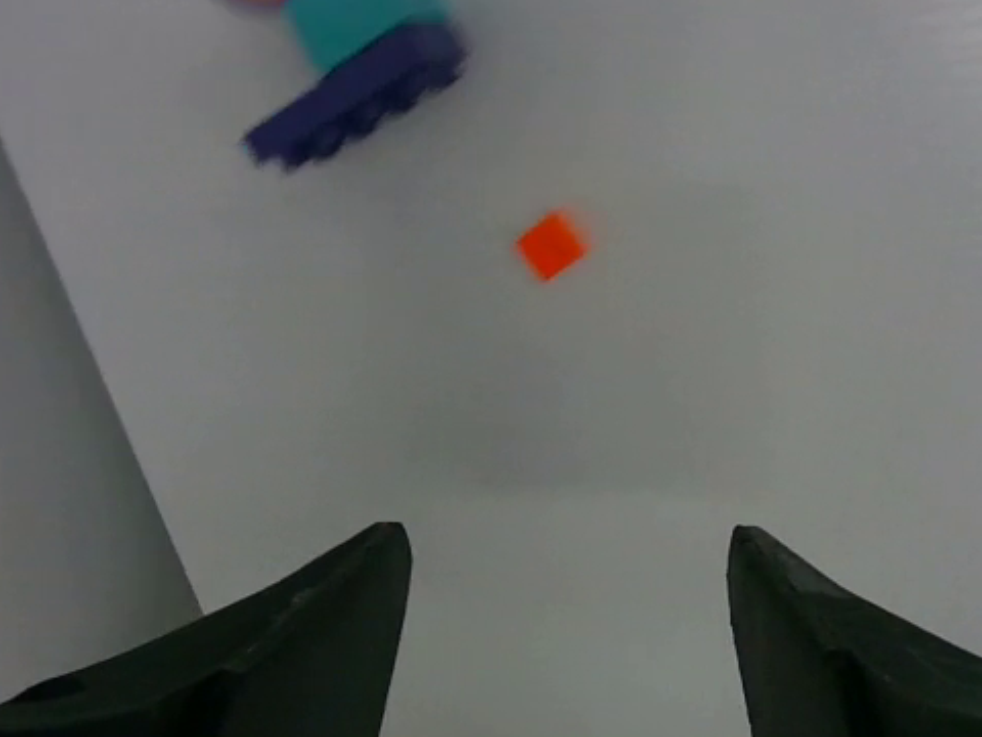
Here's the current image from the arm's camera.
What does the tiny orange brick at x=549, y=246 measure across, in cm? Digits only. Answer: 1.9
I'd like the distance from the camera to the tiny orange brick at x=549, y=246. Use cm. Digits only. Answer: 24.7
